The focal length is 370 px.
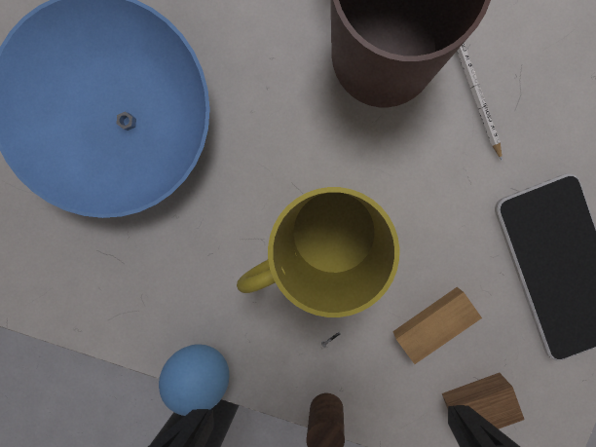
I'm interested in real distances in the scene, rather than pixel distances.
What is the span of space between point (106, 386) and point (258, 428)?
0.451m

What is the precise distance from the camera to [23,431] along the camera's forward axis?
1163 millimetres

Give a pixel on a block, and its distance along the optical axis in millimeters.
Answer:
(436, 324), 310 millimeters

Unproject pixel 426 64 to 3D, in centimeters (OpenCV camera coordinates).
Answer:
(7.5, -9.3, 21.2)

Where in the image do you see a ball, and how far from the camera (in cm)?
(194, 379), 30.0 cm

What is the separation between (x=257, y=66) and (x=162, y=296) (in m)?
0.220

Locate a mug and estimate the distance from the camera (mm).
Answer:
(329, 253), 329 mm

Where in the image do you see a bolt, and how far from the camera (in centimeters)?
(330, 339), 33.5 centimeters

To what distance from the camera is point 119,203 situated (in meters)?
0.321

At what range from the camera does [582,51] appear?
297 mm

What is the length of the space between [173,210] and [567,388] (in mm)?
392

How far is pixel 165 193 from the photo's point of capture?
30.5cm

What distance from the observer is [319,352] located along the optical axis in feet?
1.120

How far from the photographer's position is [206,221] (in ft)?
1.120

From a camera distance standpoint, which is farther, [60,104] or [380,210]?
[60,104]

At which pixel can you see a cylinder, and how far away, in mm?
(325, 426), 300 mm

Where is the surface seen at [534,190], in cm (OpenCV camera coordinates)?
(20.2, -2.9, 30.2)

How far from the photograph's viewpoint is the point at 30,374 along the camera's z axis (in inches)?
45.08

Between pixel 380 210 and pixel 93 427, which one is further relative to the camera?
pixel 93 427

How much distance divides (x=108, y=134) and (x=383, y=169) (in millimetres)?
239

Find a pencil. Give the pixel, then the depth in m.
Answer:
(479, 99), 0.302 m

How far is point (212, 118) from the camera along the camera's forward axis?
33.3cm
